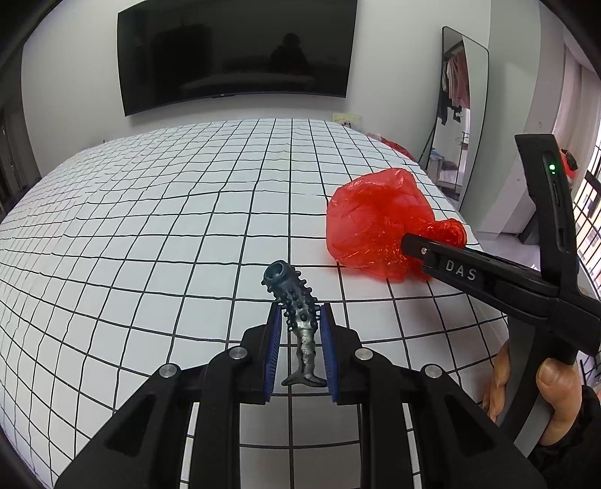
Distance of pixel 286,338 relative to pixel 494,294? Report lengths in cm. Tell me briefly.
That's roughly 14.1cm.
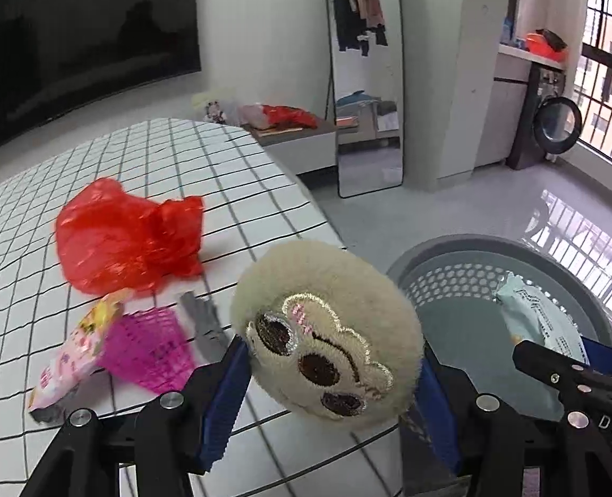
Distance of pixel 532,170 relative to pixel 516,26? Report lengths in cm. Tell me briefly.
That's roughly 123.1cm.
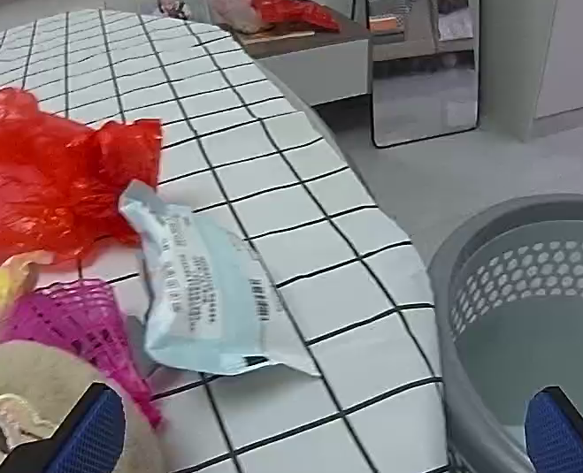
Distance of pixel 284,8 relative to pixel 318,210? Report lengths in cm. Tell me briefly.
That's roughly 129.0cm.
